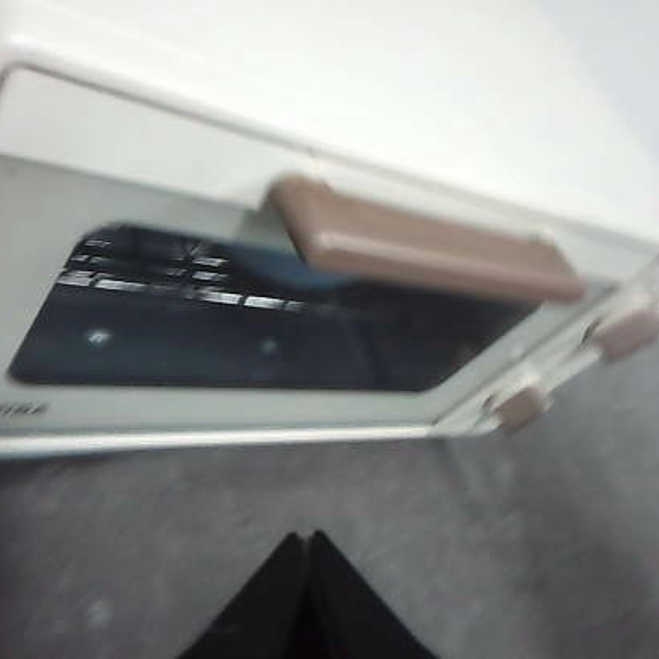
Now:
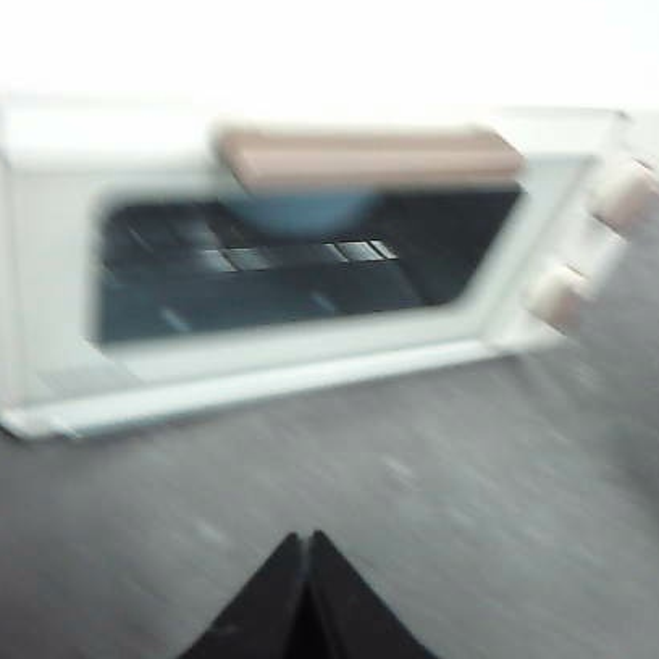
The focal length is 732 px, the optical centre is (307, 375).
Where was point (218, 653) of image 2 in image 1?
on the gripper
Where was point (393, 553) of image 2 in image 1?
hidden
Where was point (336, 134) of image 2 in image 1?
[404, 209]
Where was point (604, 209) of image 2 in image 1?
[602, 334]
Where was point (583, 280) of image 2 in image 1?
[548, 390]
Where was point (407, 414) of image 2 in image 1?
[334, 486]
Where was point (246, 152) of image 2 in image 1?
[310, 214]
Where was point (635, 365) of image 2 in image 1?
[548, 467]
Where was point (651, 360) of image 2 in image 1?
[562, 464]
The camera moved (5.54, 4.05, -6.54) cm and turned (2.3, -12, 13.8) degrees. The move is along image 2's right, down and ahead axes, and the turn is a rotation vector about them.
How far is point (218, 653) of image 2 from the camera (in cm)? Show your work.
Match in image 1: it moves with the camera, so can't triangulate
Depth ≈ 8.4 cm
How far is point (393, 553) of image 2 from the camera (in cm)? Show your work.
Match in image 1: hidden, so can't triangulate
Depth ≈ 40.6 cm
